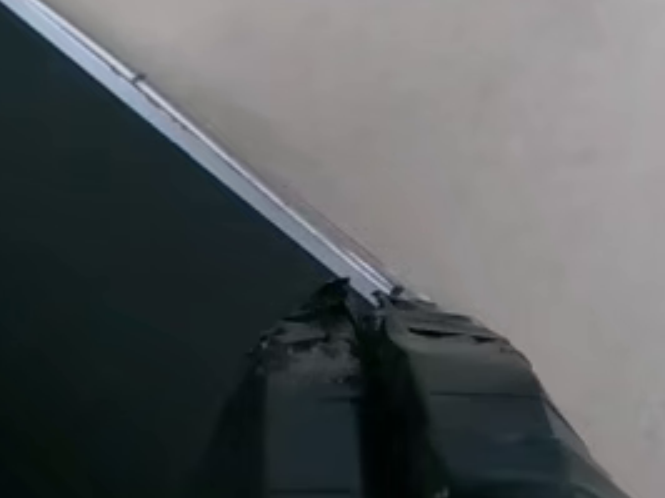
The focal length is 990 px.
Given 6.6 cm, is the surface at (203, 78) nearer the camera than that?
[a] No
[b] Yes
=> a
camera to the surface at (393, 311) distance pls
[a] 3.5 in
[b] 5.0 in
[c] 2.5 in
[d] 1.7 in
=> a
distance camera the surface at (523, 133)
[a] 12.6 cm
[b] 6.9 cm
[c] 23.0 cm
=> a
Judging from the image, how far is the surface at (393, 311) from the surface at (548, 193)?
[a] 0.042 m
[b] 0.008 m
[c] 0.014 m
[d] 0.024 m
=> a
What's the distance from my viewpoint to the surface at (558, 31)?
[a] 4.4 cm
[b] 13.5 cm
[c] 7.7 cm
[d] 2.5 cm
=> b
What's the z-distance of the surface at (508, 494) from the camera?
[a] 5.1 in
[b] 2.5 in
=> b
